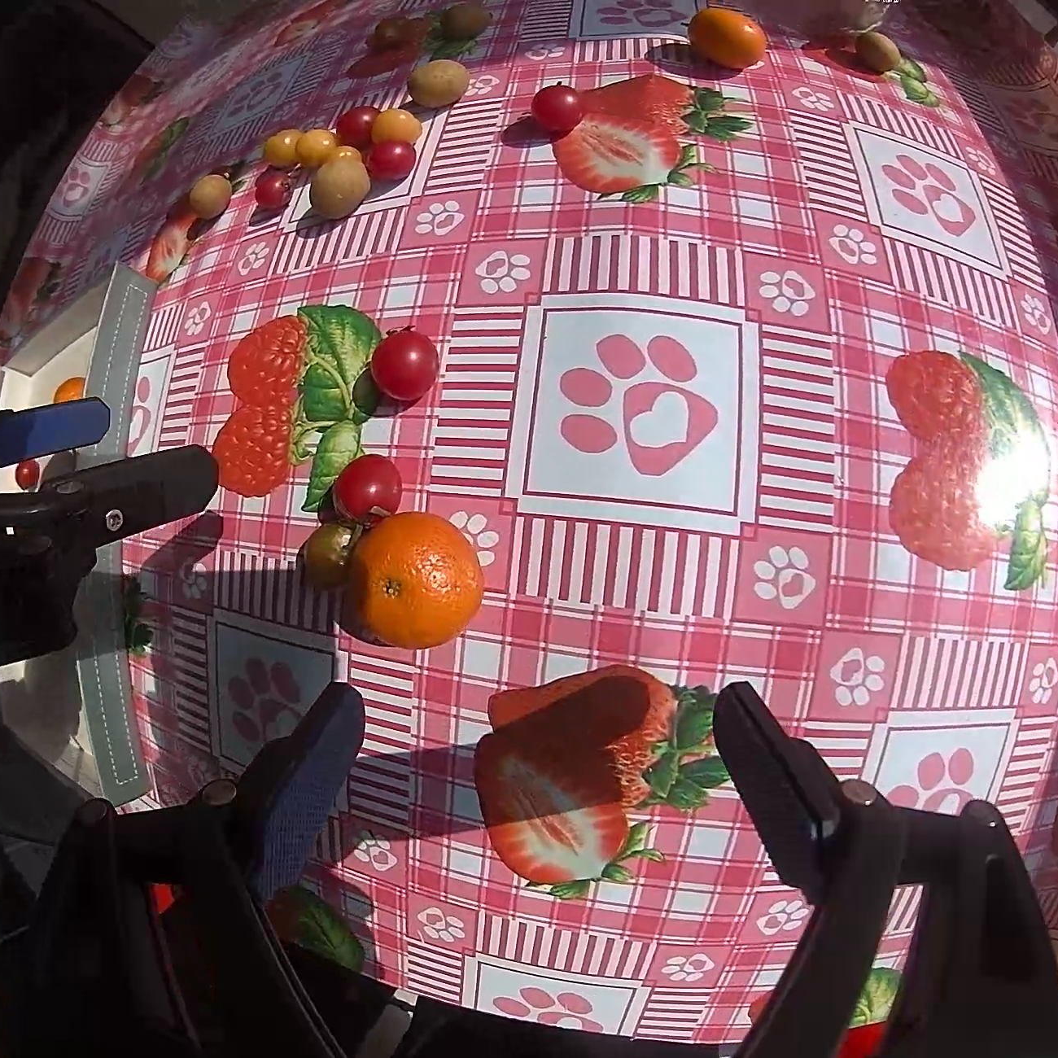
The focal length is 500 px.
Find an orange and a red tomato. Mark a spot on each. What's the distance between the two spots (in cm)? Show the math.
Orange: pixel (416, 585), depth: about 12.7 cm
Red tomato: pixel (407, 361), depth: about 14.3 cm
Difference in the image plane: about 6.8 cm
Depth difference = 14.3 - 12.7 = 1.6 cm
Straight-line distance = sqrt(difference in the image plane^2 + depth difference^2) = sqrt(6.8^2 + 1.6^2) = 7.0 cm
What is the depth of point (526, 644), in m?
0.153
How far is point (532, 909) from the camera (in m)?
0.150
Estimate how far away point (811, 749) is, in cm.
8.0
